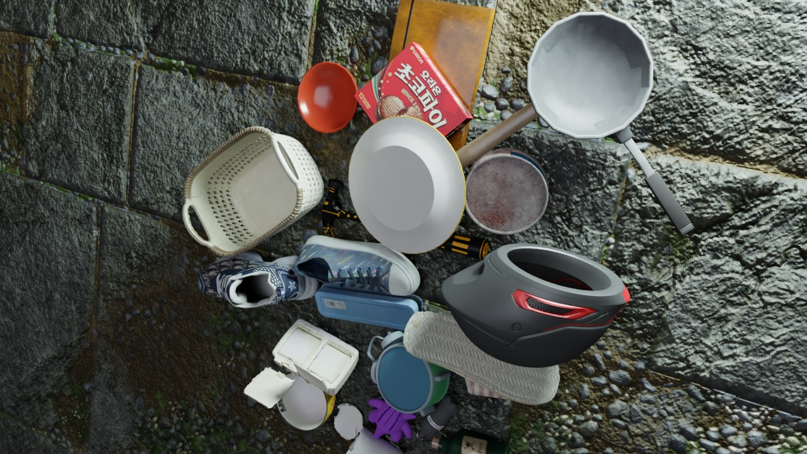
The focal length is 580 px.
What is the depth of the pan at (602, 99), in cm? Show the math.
Edges: (627, 22), (679, 230)
True size across the line of sight ≈ 31.1 cm
Size in the image = √((679 - 627)² + (230 - 22)²) = 214 px
Distance from the camera = focal length · true size / size in the image = 580 · 31.1 / 214 = 84.3 cm
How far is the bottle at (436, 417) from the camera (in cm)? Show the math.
Edges: (418, 437), (456, 399)
True size across the line of sight ≈ 9.6 cm
Size in the image = √((456 - 418)² + (437 - 399)²) = 54 px
Distance from the camera = focal length · true size / size in the image = 580 · 9.6 / 54 = 103.1 cm
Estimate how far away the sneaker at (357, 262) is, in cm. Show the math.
Edges: (298, 255), (420, 277)
True size across the line of sight ≈ 21.9 cm
Size in the image = √((420 - 298)² + (277 - 255)²) = 124 px
Distance from the camera = focal length · true size / size in the image = 580 · 21.9 / 124 = 102.4 cm
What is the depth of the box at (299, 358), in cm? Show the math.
Edges: (324, 330), (268, 408)
True size across the line of sight ≈ 17.3 cm
Size in the image = √((324 - 268)² + (408 - 330)²) = 96 px
Distance from the camera = focal length · true size / size in the image = 580 · 17.3 / 96 = 104.5 cm
